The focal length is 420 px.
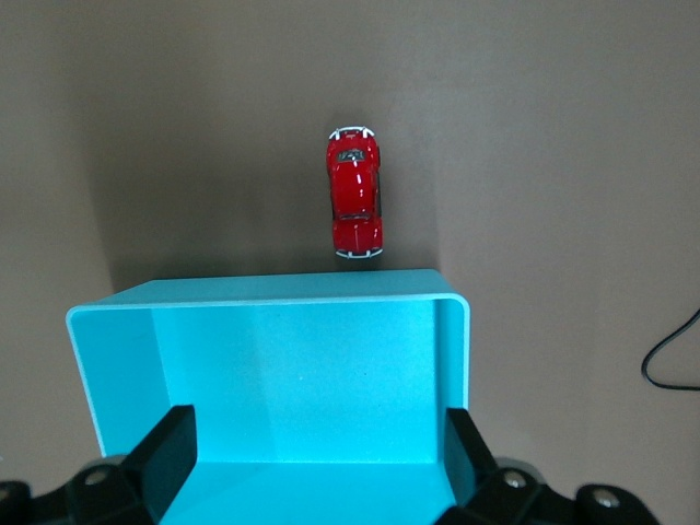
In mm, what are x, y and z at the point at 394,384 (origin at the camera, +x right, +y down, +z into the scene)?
(43, 125, 441)

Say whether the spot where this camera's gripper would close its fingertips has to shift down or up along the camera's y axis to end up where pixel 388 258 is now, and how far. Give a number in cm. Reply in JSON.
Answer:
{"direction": "up", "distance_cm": 6.5}

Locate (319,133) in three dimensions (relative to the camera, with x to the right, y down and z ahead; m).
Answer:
(-0.030, -0.119, 0.385)

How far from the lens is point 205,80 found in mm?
379

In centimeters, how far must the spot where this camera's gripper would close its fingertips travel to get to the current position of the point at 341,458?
34.3

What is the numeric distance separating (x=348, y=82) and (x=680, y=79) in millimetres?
278

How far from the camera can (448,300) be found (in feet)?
1.202

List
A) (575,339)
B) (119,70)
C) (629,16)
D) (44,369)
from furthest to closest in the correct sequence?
(44,369)
(575,339)
(119,70)
(629,16)

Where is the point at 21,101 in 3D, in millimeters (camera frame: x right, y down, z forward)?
(-313, -154, 397)

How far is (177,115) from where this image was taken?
389 millimetres

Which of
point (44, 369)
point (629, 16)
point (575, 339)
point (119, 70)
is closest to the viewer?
point (629, 16)

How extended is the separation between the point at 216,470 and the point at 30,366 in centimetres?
24.2

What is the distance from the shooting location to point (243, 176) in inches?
15.73

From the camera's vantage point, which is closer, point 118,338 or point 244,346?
point 118,338

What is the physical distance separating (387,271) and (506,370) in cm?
16.2

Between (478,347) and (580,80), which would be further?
(478,347)

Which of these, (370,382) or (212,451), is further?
(212,451)

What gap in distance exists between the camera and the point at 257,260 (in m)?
0.420

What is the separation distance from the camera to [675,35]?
342mm

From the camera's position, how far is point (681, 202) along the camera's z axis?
375mm

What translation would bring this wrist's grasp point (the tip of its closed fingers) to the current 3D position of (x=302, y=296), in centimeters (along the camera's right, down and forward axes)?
(-2.8, -3.5, 16.2)

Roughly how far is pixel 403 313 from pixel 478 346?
8.4 centimetres

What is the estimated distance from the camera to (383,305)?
420 mm

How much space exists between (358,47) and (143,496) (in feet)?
1.176

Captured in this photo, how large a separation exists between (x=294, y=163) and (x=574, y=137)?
25.0cm

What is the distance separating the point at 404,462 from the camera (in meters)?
0.464

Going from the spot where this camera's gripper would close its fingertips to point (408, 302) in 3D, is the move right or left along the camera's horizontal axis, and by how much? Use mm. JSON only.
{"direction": "right", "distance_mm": 66}
